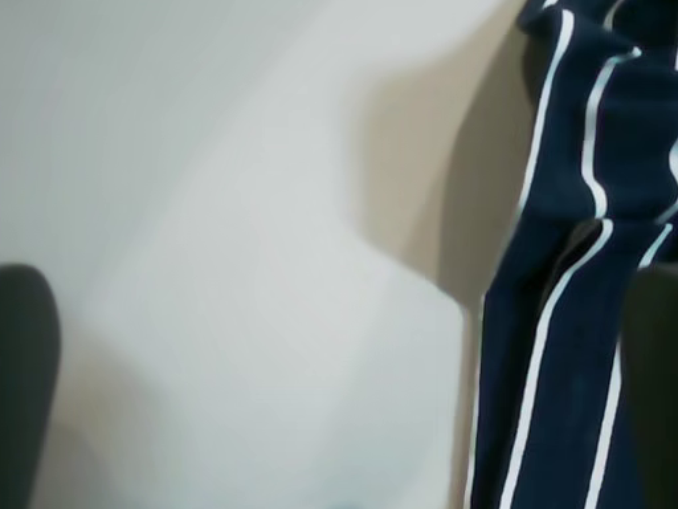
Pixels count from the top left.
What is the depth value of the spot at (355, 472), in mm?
It's roughly 219 millimetres from the lens.
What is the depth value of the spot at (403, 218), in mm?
It's roughly 244 millimetres from the lens.
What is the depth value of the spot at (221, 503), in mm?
It's roughly 223 millimetres from the lens.
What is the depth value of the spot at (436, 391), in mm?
It's roughly 223 millimetres from the lens.
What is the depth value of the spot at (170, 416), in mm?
It's roughly 235 millimetres from the lens.
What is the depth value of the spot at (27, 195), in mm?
It's roughly 272 millimetres from the lens.
